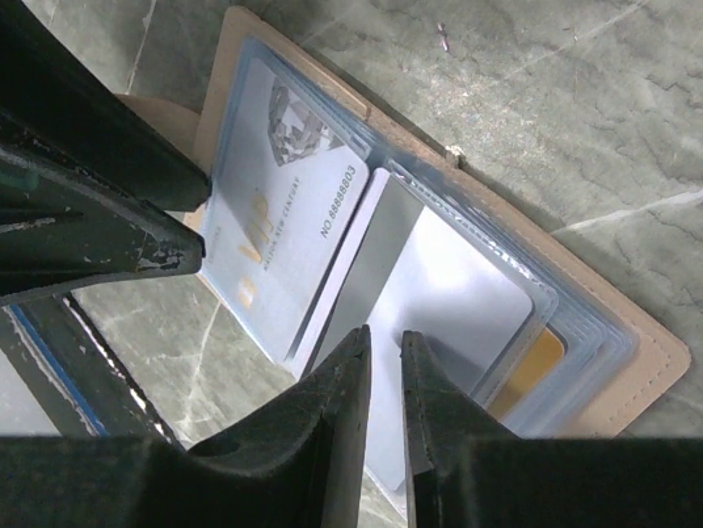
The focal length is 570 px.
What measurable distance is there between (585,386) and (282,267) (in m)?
0.10

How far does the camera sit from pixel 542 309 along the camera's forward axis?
131 millimetres

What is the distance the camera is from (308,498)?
0.201ft

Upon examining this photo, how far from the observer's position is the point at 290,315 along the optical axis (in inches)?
7.54

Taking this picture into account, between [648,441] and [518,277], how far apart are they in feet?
0.34

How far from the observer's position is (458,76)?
0.456ft

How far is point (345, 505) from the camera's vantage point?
9.3 centimetres

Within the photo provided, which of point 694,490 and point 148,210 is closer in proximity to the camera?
point 694,490

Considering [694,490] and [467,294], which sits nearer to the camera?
[694,490]

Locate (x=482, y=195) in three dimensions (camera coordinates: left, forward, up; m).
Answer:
(-0.034, 0.144, 0.018)

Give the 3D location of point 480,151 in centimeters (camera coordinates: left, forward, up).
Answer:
(-3.3, 14.1, 2.8)

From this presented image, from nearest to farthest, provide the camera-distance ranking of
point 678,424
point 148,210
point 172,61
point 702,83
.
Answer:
point 702,83 → point 678,424 → point 148,210 → point 172,61

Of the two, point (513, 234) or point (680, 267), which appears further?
point (513, 234)

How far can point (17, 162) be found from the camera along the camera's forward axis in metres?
0.14

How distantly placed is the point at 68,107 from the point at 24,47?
19 mm

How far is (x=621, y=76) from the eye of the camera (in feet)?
0.38

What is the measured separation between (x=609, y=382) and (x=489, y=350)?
2.9 centimetres

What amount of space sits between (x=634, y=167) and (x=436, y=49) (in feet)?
0.18

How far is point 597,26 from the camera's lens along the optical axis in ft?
0.38

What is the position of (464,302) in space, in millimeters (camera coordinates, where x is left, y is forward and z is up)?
(-29, 142, -10)

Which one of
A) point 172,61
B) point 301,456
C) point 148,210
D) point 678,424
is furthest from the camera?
point 172,61

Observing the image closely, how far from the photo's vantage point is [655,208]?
0.12m

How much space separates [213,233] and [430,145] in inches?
3.58
